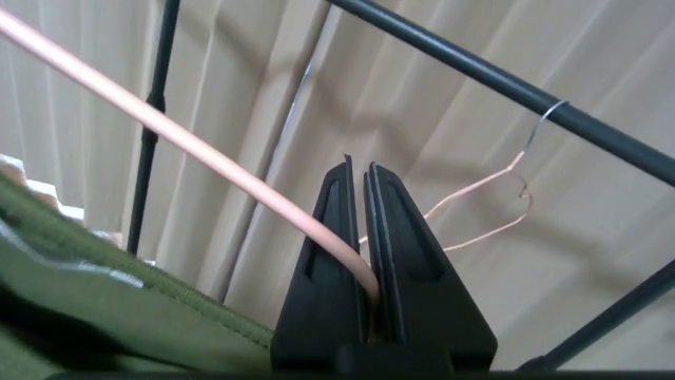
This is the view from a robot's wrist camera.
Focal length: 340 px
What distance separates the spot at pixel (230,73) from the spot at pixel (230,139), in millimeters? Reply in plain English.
153 millimeters or so.
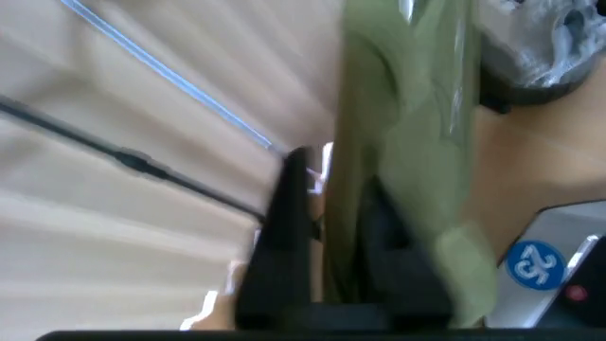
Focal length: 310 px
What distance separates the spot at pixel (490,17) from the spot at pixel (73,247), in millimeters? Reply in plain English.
1251 millimeters or so.
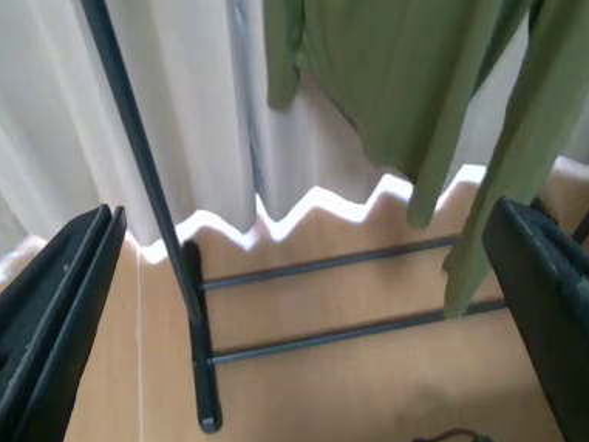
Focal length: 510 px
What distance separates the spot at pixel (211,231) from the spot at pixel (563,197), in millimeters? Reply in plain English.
805 millimeters or so.
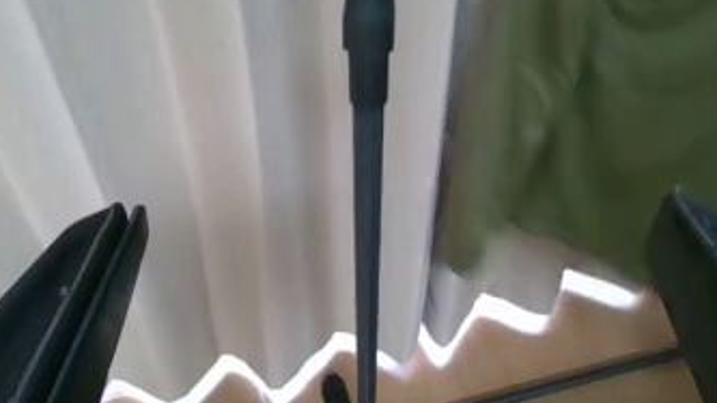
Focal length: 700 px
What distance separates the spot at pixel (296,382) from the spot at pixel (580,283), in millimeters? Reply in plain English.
542 millimeters or so.
